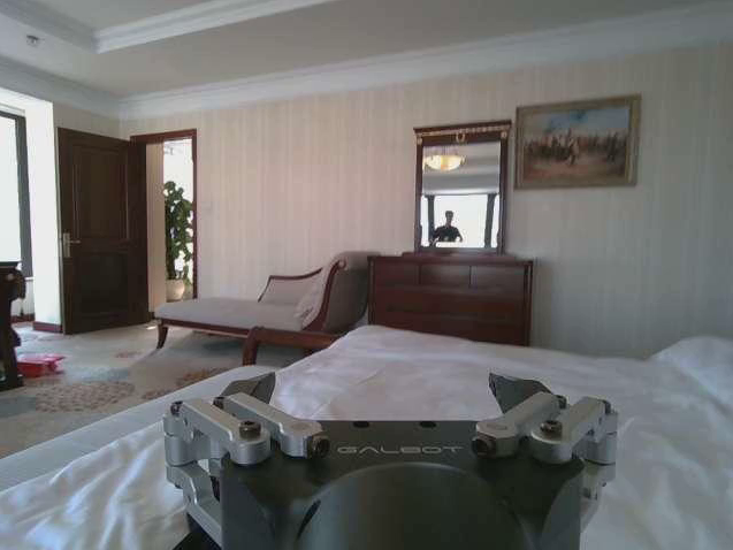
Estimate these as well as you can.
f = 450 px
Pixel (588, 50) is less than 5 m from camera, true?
Yes
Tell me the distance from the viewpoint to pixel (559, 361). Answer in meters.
Its depth is about 1.39 m.
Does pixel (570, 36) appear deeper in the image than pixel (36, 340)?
No
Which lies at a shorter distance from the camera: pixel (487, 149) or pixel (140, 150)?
That would be pixel (487, 149).
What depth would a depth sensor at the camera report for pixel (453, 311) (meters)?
Pixel (453, 311) sits about 3.13 m away.
